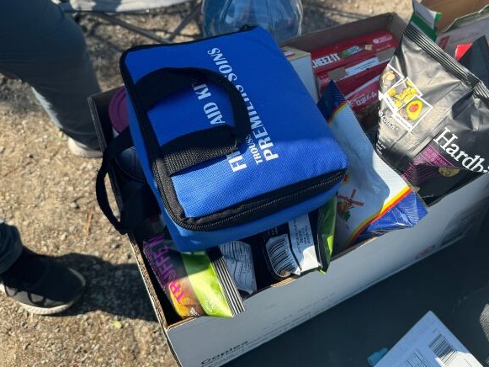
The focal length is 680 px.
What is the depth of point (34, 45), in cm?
83.5
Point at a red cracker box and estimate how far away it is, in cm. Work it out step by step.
Pixel: (351, 51)
Opposite edges: (312, 65), (395, 37)
Span in pixels = √((395 - 312)² + (65 - 37)²) = 88 px
True span ≈ 11.7 cm
Depth = focal length · true span / span in pixels = 680 · 11.7 / 88 = 90.4 cm
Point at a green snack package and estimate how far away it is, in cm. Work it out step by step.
Pixel: (194, 279)
Opposite edges: (143, 242), (241, 311)
Span in pixels = √((241 - 143)² + (311 - 242)²) = 120 px
True span ≈ 12.0 cm
Depth = focal length · true span / span in pixels = 680 · 12.0 / 120 = 68.0 cm
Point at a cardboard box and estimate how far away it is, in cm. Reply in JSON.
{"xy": [311, 287], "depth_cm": 78.7}
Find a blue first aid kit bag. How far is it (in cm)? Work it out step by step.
Pixel: (222, 139)
Opposite edges: (128, 97), (337, 189)
Span in pixels = √((337 - 128)² + (189 - 97)²) = 228 px
True span ≈ 22.7 cm
Depth = focal length · true span / span in pixels = 680 · 22.7 / 228 = 67.7 cm
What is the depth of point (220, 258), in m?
0.678
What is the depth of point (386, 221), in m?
0.741
